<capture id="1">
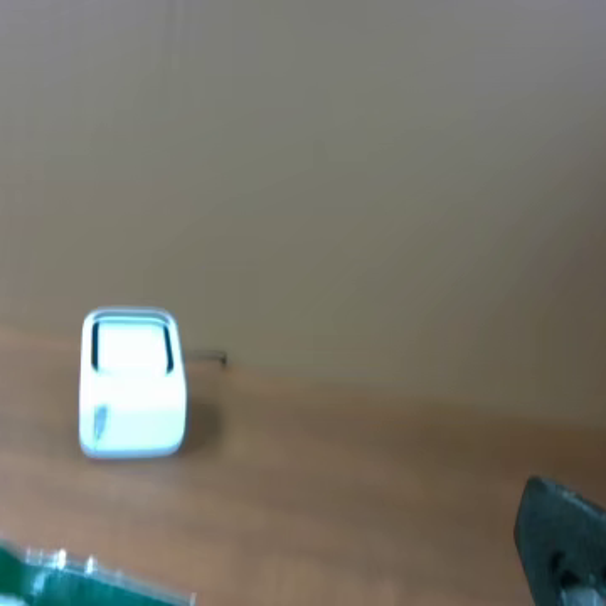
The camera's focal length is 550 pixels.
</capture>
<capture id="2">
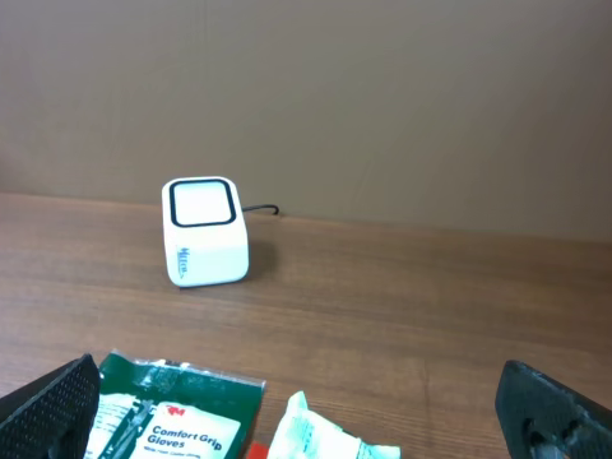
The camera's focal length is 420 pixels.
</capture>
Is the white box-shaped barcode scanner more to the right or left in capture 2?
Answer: Left.
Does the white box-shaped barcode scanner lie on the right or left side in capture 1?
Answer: Left.
